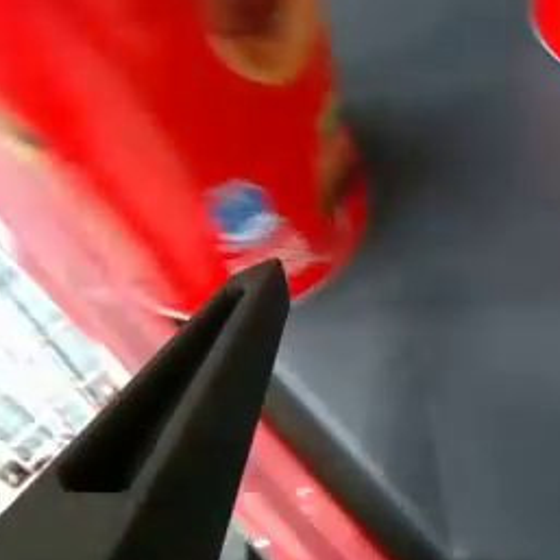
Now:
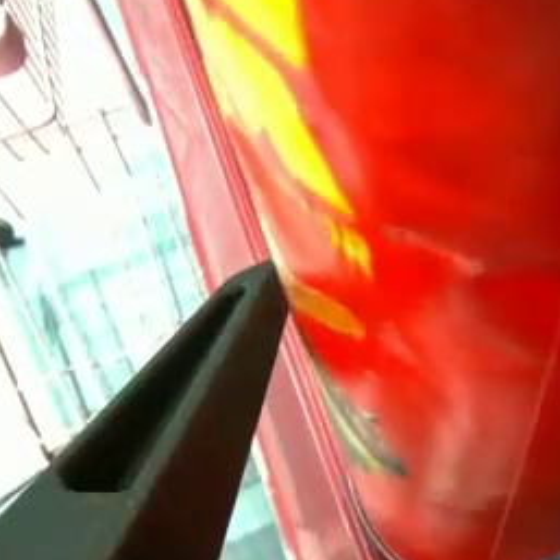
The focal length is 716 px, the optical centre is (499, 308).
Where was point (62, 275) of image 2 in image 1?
out of view
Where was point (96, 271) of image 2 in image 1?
out of view
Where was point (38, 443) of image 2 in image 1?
out of view
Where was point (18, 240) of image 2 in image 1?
out of view
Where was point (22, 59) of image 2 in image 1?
out of view
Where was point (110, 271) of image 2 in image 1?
out of view
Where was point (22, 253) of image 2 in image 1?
out of view
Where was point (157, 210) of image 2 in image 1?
out of view
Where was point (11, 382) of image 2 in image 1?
out of view
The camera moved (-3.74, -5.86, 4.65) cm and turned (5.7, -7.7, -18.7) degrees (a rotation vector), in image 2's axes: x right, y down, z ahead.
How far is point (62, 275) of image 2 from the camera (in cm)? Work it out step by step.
Match in image 1: out of view, so can't triangulate
Depth ≈ 117.2 cm
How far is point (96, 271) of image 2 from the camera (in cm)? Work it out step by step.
Match in image 1: out of view, so can't triangulate
Depth ≈ 117.0 cm
